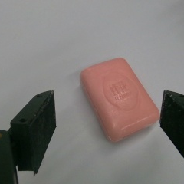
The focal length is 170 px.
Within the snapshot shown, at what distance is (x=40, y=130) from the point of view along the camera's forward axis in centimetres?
7.8

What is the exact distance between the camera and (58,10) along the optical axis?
24.4 centimetres

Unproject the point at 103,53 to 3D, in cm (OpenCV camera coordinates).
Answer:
(1.4, -5.0, 21.4)

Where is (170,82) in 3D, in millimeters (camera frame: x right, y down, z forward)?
(95, -12, 202)

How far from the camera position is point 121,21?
0.803 feet

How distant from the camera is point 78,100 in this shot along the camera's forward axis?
0.592 ft

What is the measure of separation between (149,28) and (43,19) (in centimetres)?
15.3

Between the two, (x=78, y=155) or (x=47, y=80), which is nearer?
(x=78, y=155)

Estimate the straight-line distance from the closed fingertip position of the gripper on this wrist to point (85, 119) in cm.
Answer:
6.3

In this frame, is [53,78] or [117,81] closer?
[117,81]

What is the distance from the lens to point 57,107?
175mm

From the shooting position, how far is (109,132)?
0.147m

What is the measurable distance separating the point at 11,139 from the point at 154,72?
0.599 feet

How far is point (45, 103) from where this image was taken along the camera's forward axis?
86mm

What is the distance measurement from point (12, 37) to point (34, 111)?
176 mm

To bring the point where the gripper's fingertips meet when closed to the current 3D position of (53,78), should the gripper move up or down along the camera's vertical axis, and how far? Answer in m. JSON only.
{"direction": "up", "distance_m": 0.023}

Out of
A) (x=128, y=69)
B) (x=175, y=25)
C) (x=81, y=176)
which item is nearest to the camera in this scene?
(x=81, y=176)

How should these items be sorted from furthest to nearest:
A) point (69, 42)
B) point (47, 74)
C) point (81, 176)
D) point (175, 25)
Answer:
point (175, 25) > point (69, 42) > point (47, 74) > point (81, 176)

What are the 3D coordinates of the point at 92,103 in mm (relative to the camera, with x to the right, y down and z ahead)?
(0, 11, 160)

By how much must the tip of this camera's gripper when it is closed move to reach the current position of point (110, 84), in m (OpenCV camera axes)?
(0.009, -0.015, 0.047)

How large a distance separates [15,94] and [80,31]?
4.69 inches

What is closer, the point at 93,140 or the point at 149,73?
the point at 93,140

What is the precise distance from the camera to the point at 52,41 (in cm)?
21.6

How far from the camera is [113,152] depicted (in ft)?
0.519

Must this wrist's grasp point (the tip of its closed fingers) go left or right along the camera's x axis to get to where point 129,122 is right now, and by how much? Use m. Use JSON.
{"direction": "right", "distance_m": 0.025}

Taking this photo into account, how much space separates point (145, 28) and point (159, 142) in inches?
6.37

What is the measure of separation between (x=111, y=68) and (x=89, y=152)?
85mm
